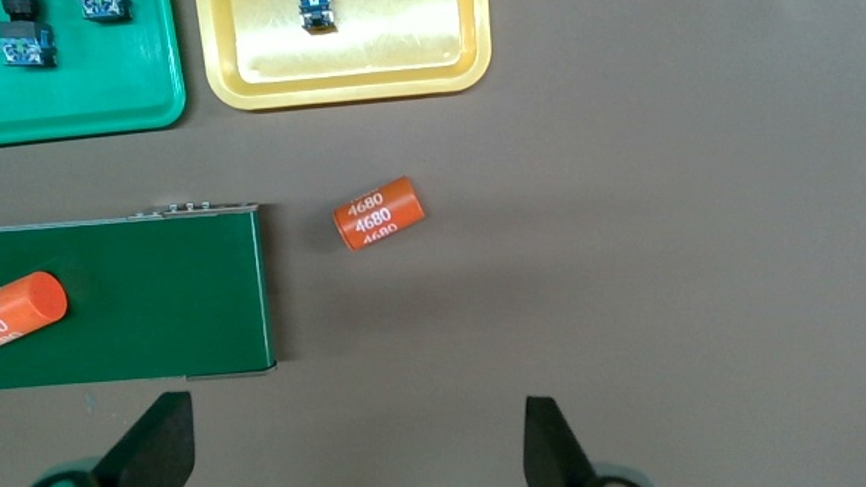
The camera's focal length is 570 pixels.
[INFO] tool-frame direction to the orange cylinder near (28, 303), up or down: down
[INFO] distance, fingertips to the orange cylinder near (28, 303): 443 mm
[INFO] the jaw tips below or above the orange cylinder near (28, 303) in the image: below
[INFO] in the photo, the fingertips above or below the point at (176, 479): above
